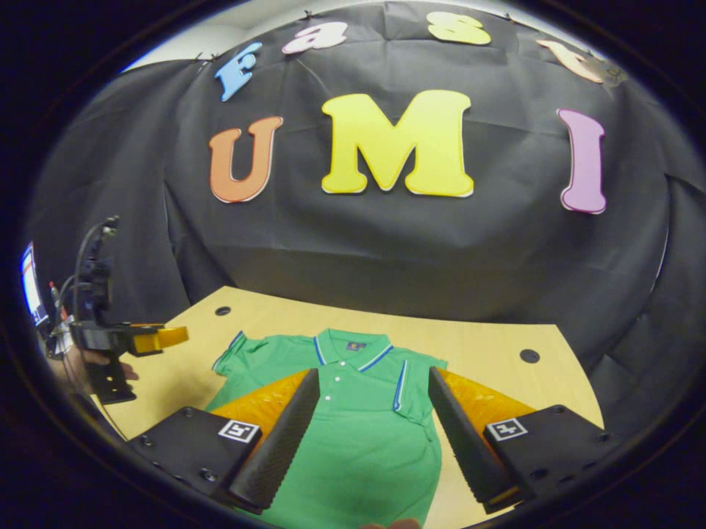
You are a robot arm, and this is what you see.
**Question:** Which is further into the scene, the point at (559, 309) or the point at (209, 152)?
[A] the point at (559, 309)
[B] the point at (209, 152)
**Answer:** [B] the point at (209, 152)

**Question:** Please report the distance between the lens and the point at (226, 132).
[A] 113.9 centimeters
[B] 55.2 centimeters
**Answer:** [B] 55.2 centimeters

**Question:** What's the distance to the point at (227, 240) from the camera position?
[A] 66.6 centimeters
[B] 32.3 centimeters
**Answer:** [A] 66.6 centimeters

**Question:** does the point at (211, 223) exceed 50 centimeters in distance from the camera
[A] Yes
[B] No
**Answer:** [A] Yes

